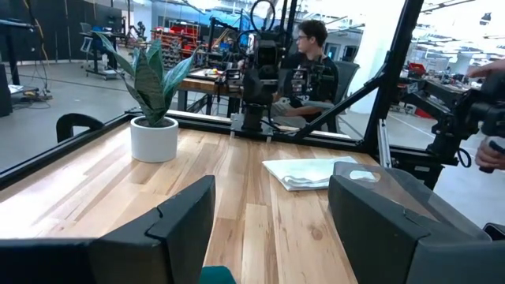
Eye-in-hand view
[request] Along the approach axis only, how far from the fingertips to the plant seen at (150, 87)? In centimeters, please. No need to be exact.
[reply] 39 cm or so.
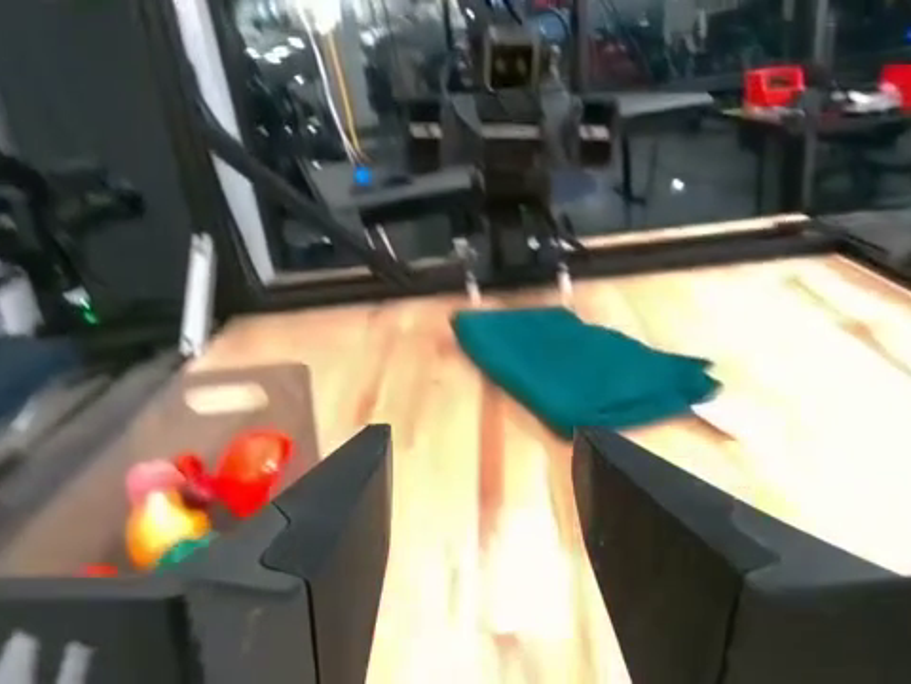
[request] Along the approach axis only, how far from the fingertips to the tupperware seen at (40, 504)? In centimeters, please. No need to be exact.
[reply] 19 cm or so.
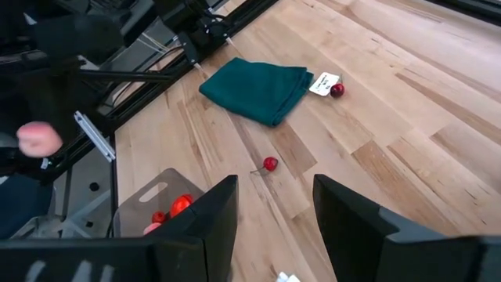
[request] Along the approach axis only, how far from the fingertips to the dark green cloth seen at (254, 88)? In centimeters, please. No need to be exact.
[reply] 43 cm or so.
